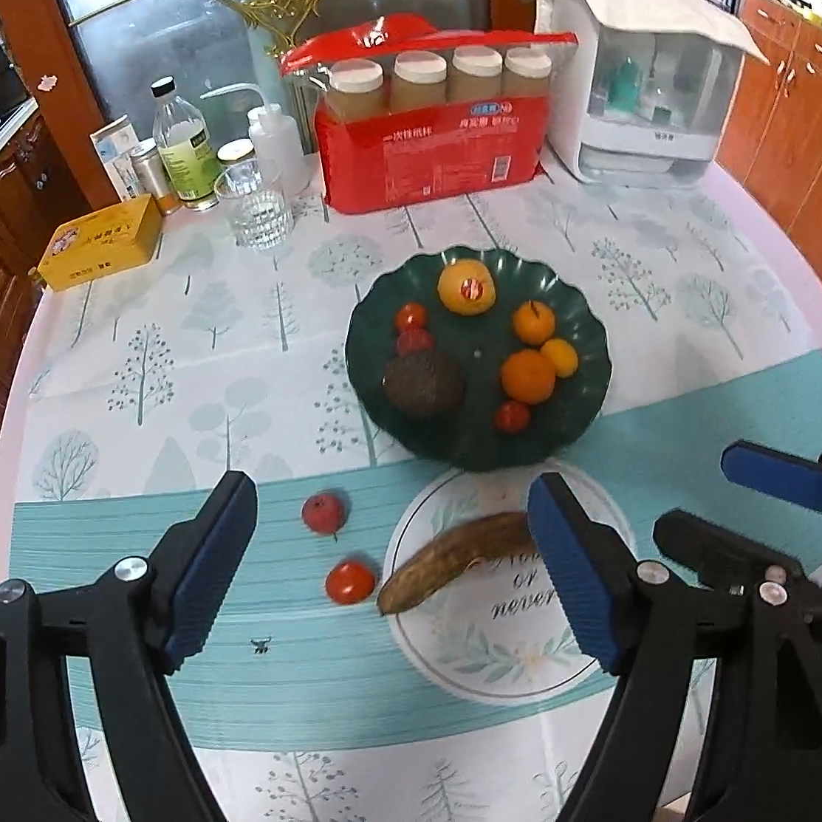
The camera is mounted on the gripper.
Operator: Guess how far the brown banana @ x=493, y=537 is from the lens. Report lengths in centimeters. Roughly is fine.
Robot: Estimated at 30 centimeters.
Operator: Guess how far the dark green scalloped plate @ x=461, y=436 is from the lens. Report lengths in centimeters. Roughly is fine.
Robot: Estimated at 38 centimeters.
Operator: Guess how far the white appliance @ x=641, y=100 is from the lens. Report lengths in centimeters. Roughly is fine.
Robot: Estimated at 46 centimeters.
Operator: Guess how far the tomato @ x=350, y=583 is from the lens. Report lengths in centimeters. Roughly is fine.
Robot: Estimated at 30 centimeters.
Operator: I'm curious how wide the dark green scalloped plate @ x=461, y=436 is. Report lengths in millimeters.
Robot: I'd put it at 244 millimeters.
